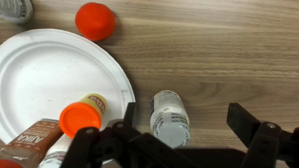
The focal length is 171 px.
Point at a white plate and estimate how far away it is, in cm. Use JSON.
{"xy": [58, 70], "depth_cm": 24.8}
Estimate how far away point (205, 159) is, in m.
0.088
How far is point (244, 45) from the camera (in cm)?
23.3
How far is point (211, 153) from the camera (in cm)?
9.2
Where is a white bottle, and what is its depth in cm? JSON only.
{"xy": [168, 103], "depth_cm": 20.3}
